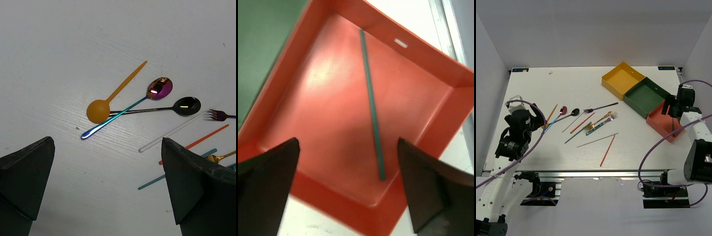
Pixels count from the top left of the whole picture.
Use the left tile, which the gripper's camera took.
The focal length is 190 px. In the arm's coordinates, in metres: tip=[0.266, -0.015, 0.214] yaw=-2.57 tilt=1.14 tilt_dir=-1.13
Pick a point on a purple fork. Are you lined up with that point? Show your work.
Purple fork: pixel (218, 115)
Where the gripper would land if it went straight down: (81, 156)
Offset right in the image ≈ 0.294 m
Offset up in the image ≈ 0.091 m
Image right, in the arm's axes = (cos(yaw), sin(yaw)) = (cos(-2.57), sin(-2.57)) = (-0.841, -0.541)
Image up, in the arm's axes = (-sin(yaw), cos(yaw)) = (0.541, -0.841)
Move = offset right * image right + offset up * image up = 0.294 * (-0.841, -0.541) + 0.091 * (0.541, -0.841) = (-0.198, -0.236) m
Goal = tip + move = (0.266, -0.015) + (-0.198, -0.236) = (0.068, -0.251) m
Distance to move = sqrt((-0.198)^2 + (-0.236)^2) = 0.308 m
Lined up (within 0.02 m)? 0.308 >= 0.02, so no
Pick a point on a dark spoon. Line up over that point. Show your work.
Dark spoon: pixel (188, 106)
Where the gripper would land if it went straight down: (81, 156)
Offset right in the image ≈ 0.206 m
Offset up in the image ≈ 0.100 m
Image right, in the arm's axes = (cos(yaw), sin(yaw)) = (cos(-2.57), sin(-2.57)) = (-0.841, -0.541)
Image up, in the arm's axes = (-sin(yaw), cos(yaw)) = (0.541, -0.841)
Move = offset right * image right + offset up * image up = 0.206 * (-0.841, -0.541) + 0.100 * (0.541, -0.841) = (-0.119, -0.196) m
Goal = tip + move = (0.266, -0.015) + (-0.119, -0.196) = (0.147, -0.211) m
Distance to move = sqrt((-0.119)^2 + (-0.196)^2) = 0.229 m
Lined up before moving (within 0.02 m)? 0.229 >= 0.02, so no
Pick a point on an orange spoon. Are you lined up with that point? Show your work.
Orange spoon: pixel (100, 110)
Where the gripper would land if it went straight down: (81, 156)
Offset right in the image ≈ 0.030 m
Offset up in the image ≈ 0.080 m
Image right, in the arm's axes = (cos(yaw), sin(yaw)) = (cos(-2.57), sin(-2.57)) = (-0.841, -0.541)
Image up, in the arm's axes = (-sin(yaw), cos(yaw)) = (0.541, -0.841)
Move = offset right * image right + offset up * image up = 0.030 * (-0.841, -0.541) + 0.080 * (0.541, -0.841) = (0.018, -0.084) m
Goal = tip + move = (0.266, -0.015) + (0.018, -0.084) = (0.284, -0.099) m
Distance to move = sqrt(0.018^2 + (-0.084)^2) = 0.086 m
Lined up (within 0.02 m)? 0.086 >= 0.02, so no
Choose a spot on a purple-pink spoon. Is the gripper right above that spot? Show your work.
Purple-pink spoon: pixel (159, 89)
Where the gripper would land if it went straight down: (81, 156)
Offset right in the image ≈ 0.144 m
Offset up in the image ≈ 0.129 m
Image right, in the arm's axes = (cos(yaw), sin(yaw)) = (cos(-2.57), sin(-2.57)) = (-0.841, -0.541)
Image up, in the arm's axes = (-sin(yaw), cos(yaw)) = (0.541, -0.841)
Move = offset right * image right + offset up * image up = 0.144 * (-0.841, -0.541) + 0.129 * (0.541, -0.841) = (-0.051, -0.186) m
Goal = tip + move = (0.266, -0.015) + (-0.051, -0.186) = (0.215, -0.201) m
Distance to move = sqrt((-0.051)^2 + (-0.186)^2) = 0.193 m
Lined up (within 0.02 m)? 0.193 >= 0.02, so no
